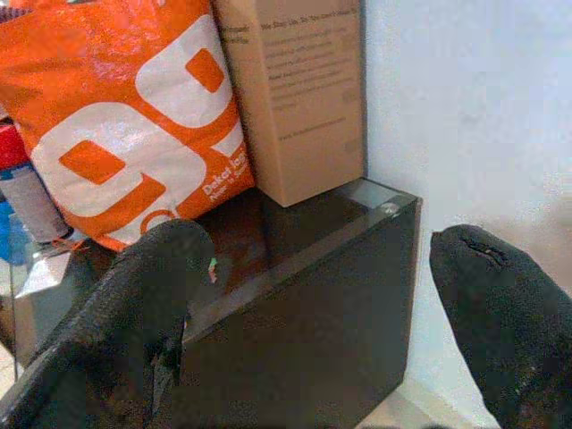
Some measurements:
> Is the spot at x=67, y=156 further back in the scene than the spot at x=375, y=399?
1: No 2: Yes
1
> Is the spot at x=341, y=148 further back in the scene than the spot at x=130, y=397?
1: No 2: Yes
2
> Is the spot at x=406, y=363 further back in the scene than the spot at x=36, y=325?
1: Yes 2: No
1
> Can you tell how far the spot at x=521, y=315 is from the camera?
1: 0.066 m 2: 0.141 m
1
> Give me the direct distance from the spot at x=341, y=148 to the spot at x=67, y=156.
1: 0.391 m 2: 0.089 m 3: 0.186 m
1
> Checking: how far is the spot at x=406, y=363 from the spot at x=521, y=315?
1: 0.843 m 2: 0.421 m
1
